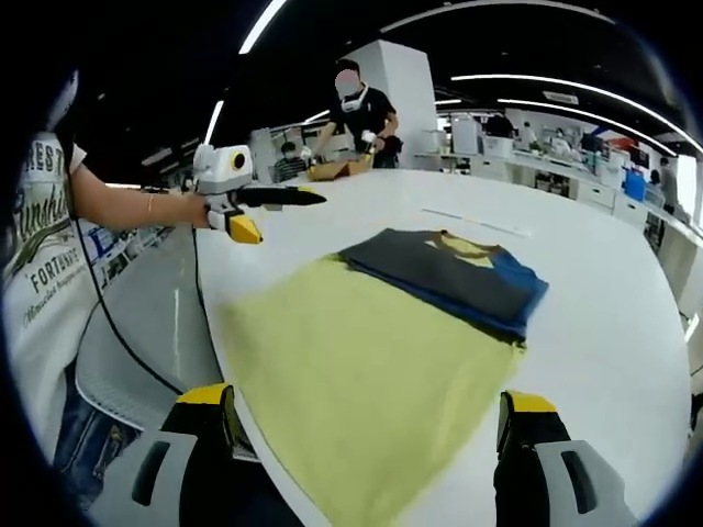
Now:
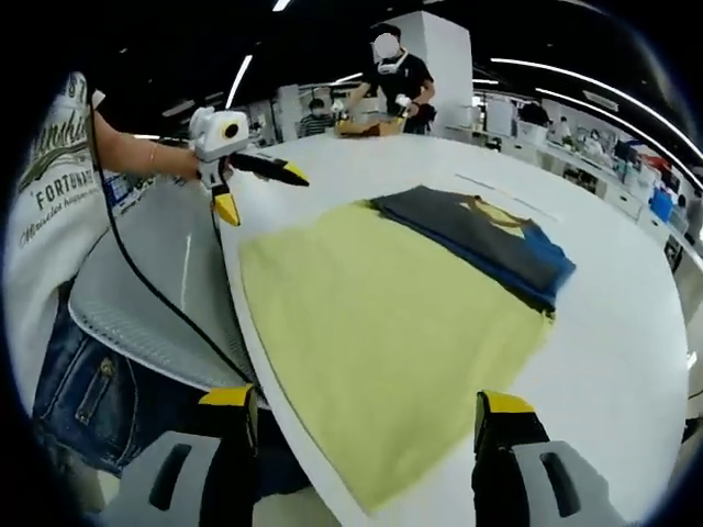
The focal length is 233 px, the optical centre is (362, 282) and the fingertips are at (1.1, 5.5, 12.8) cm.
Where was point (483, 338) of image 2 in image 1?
[450, 382]
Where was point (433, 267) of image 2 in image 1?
[399, 317]
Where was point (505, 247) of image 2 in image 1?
[472, 282]
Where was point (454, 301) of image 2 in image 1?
[420, 349]
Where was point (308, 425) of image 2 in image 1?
[296, 477]
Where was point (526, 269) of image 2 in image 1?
[494, 302]
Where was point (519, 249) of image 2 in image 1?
[486, 281]
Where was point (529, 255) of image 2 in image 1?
[497, 285]
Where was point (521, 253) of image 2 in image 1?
[488, 285]
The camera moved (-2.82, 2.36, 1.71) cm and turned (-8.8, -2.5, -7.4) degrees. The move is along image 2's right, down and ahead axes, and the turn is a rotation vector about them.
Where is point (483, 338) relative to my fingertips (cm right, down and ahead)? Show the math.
Same point in image 1: (450, 382)
Lens distortion: too large to triangulate
Depth by eye ~ 18.4 cm
Right of the camera ~ 10.9 cm
Down from the camera ~ 5.0 cm
From the fingertips = (right, down, depth) - fingertips = (10.9, 5.0, 18.4) - (1.1, 5.5, 12.8) = (9.8, -0.5, 5.6) cm
Would the fingertips close on that exact spot? no
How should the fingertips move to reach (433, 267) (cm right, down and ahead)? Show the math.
Same point in image 1: (399, 317)
Lens distortion: small
Without the rotation = (399, 317) rotated by (8.8, 2.5, 7.4) degrees = (406, 286)
Disparity in x = 406 - 433 = -27 px
Pixels from centre = 406 - 362 = 44 px
Depth = (focal length * move right - pixels from centre * move ahead) / disparity = (233 * (-2.82) - 44 * 1.71) / (-27) = (-657.06 - 75.24) / (-27) = -732.3 / (-27) = 27.1 cm
Right of the camera ~ 8.6 cm
Down from the camera ~ -1.9 cm
From the fingertips = (right, down, depth) - fingertips = (8.6, -1.9, 27.1) - (1.1, 5.5, 12.8) = (7.5, -7.4, 14.3) cm
Would the fingertips close on that exact spot? no
